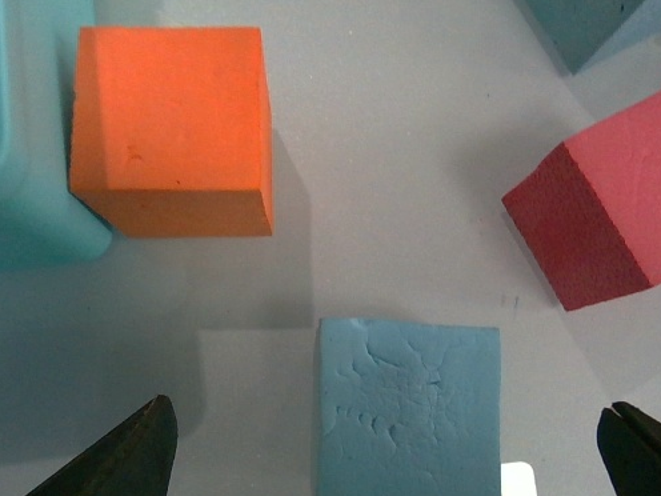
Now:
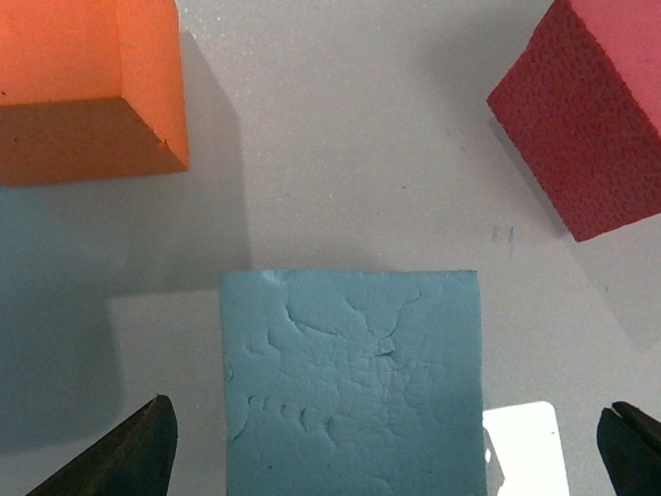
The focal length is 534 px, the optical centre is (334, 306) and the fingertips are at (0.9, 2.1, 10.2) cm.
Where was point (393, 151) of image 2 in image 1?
[427, 231]
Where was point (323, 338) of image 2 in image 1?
[390, 368]
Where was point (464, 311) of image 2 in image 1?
[489, 356]
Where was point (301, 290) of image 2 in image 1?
[377, 333]
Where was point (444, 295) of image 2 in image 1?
[476, 344]
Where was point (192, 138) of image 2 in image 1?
[275, 210]
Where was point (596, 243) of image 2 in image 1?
[580, 313]
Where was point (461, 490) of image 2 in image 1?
[483, 483]
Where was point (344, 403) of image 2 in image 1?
[403, 415]
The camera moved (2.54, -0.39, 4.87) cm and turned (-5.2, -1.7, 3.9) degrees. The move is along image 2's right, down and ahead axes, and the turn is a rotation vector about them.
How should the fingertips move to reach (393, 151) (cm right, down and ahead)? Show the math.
In image 1: (427, 231)
Lens distortion: small
Without the rotation = (427, 231) rotated by (5.2, 1.7, -3.9) degrees = (438, 173)
Shift in x = 438 - 393 = 45 px
Pixels from centre = 438 - 334 = 104 px
Depth = (focal length * move right - pixels from centre * move ahead) / shift = (534 * 2.54 - 104 * 4.87) / 45 = (1356.36 - 506.48) / 45 = 849.88 / 45 = 18.9 cm
Right of the camera = (x - centre x) * depth / focal length = (393 - 334) * 18.9 / 534 = 2.1 cm
Down from the camera = (y - centre y) * depth / focal length = (151 - 306) * 18.9 / 534 = -5.5 cm
Offset = (right, down, depth) - fingertips = (2.1, -5.5, 18.9) - (0.9, 2.1, 10.2) = (1.2, -7.6, 8.7) cm
Between the fingers? no
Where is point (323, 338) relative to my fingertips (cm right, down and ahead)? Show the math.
In image 1: (390, 368)
Lens distortion: small
Without the rotation = (390, 368) rotated by (5.2, 1.7, -3.9) degrees = (408, 315)
Shift in x = 408 - 323 = 85 px
Pixels from centre = 408 - 334 = 74 px
Depth = (focal length * move right - pixels from centre * move ahead) / shift = (534 * 2.54 - 74 * 4.87) / 85 = (1356.36 - 360.38) / 85 = 995.98 / 85 = 11.7 cm
Right of the camera = (x - centre x) * depth / focal length = (323 - 334) * 11.7 / 534 = -0.2 cm
Down from the camera = (y - centre y) * depth / focal length = (338 - 306) * 11.7 / 534 = 0.7 cm
Offset = (right, down, depth) - fingertips = (-0.2, 0.7, 11.7) - (0.9, 2.1, 10.2) = (-1.1, -1.4, 1.5) cm
Between the fingers? no
